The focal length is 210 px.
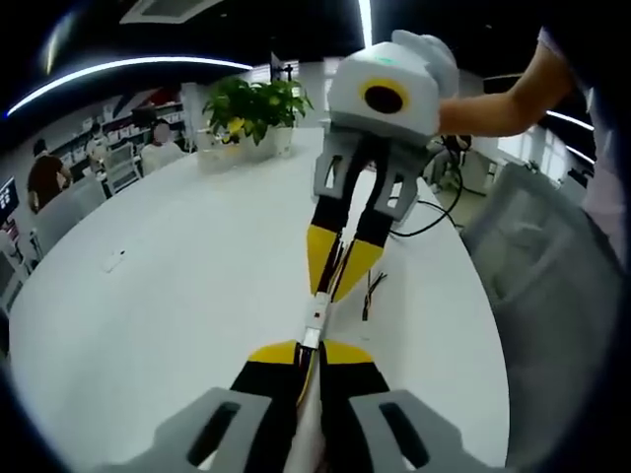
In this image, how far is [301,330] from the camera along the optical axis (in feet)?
0.598

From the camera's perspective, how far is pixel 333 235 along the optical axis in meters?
0.139

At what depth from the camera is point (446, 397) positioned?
0.113 meters

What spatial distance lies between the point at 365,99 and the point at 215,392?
159mm

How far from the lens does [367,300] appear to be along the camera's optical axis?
0.209 meters

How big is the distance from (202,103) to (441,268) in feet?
20.115

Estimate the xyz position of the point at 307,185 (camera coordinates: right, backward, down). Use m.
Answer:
(-0.017, -0.468, -0.131)

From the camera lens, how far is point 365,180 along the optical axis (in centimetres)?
50.4

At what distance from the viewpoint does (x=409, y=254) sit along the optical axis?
0.884ft

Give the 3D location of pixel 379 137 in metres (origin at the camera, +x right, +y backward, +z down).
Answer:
(0.050, -0.141, -0.081)

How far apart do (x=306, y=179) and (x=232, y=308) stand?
0.382 meters

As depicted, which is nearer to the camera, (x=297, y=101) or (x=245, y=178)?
(x=245, y=178)

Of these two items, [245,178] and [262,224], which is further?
[245,178]

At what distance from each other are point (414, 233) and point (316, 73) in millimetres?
5265

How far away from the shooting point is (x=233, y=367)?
148 millimetres

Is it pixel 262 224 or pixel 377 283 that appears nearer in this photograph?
pixel 377 283

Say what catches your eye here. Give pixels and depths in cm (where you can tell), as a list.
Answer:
- round white table [168,286]: 21.7 cm
- black cord [444,213]
- potted plant [254,103]: 53.0 cm
- loose cable [370,293]

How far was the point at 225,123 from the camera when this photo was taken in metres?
0.576
